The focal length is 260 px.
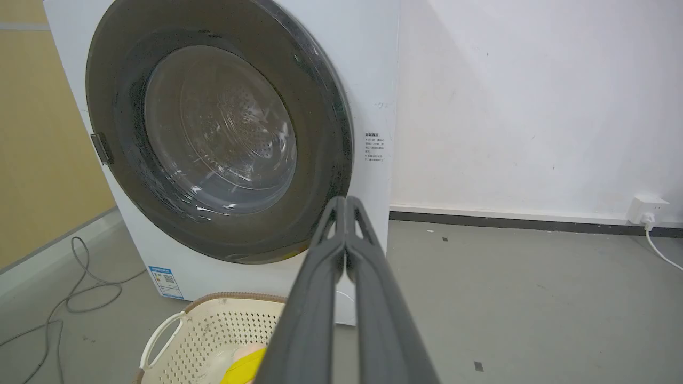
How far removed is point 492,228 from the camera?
1.00 m

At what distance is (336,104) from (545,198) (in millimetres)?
926

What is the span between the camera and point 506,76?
0.76 m

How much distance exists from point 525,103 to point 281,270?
850mm

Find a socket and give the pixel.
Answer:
(645, 208)

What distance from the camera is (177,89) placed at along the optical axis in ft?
1.55

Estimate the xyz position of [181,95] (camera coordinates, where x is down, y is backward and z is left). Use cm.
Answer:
(-17.8, -48.2, 29.5)

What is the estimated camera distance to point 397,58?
35.4 centimetres

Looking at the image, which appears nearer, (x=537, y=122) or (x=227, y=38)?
(x=227, y=38)

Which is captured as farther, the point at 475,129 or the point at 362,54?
the point at 475,129

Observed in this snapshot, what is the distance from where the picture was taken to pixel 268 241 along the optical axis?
498 millimetres

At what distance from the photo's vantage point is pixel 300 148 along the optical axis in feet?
1.37

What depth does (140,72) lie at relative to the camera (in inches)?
16.95

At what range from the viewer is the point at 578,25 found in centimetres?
67.0

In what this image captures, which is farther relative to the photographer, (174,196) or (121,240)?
(121,240)

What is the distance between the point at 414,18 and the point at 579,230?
3.085ft

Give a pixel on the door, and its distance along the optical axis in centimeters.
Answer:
(117,106), 45.2 centimeters

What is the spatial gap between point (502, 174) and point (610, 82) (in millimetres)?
385

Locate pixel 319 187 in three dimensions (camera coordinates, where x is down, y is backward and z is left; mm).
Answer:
(-6, -427, 34)
